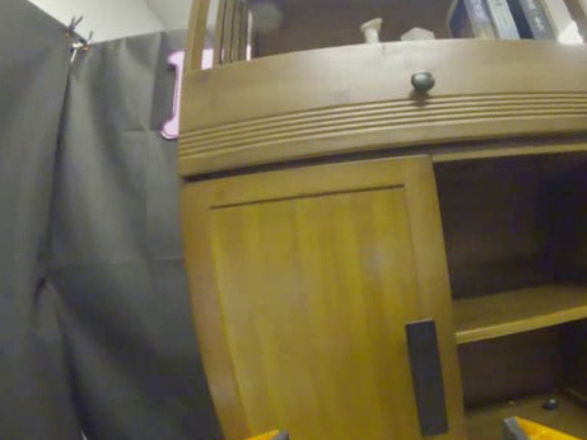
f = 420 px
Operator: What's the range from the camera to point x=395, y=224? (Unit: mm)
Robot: ~275 millimetres
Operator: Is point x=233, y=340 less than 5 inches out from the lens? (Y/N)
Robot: N
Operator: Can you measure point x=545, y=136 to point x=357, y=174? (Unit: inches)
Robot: ~5.9 inches
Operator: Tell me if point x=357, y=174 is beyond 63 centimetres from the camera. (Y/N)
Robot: N
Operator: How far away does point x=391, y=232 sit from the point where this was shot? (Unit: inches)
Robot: ~10.8 inches
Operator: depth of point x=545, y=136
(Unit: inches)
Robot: ~10.3 inches
